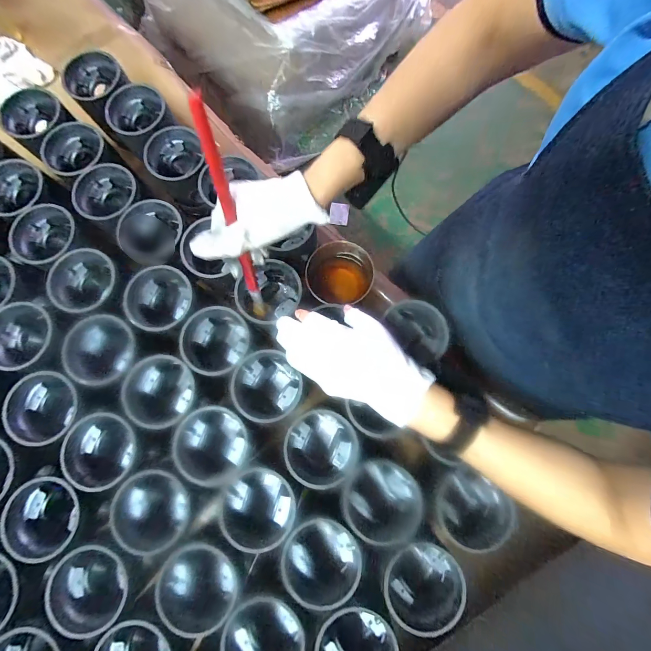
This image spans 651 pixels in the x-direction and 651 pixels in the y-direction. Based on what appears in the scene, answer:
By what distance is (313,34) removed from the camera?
4.673ft

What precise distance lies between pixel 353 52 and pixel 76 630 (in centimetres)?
220.2

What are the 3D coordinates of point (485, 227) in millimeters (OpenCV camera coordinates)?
(204, -125, 392)

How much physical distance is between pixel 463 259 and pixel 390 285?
0.129 m

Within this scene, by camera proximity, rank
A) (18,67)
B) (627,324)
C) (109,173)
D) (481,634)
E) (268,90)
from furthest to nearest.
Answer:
(268,90) > (481,634) > (18,67) > (109,173) > (627,324)

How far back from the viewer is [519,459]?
285 mm

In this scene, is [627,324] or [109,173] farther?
[109,173]

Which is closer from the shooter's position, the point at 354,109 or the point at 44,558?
the point at 44,558

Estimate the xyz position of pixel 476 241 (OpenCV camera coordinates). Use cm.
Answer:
(20.1, -11.2, 40.9)

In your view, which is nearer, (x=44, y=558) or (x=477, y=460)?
(x=477, y=460)

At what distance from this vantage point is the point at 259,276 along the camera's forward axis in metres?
0.438

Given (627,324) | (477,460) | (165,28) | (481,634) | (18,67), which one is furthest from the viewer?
(165,28)

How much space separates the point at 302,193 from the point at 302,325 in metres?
0.154

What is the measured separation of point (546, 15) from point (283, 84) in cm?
158.2

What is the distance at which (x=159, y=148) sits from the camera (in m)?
0.479

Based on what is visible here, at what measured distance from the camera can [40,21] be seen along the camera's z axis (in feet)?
2.159

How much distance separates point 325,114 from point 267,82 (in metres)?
0.335

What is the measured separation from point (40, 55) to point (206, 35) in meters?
1.269

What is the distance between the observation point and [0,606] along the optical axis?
0.382m

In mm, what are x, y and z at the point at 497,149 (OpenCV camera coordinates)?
(984, -1008, 1762)

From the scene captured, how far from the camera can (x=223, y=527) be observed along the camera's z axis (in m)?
0.370

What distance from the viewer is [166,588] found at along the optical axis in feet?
1.202

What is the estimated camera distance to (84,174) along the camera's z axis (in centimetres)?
44.6
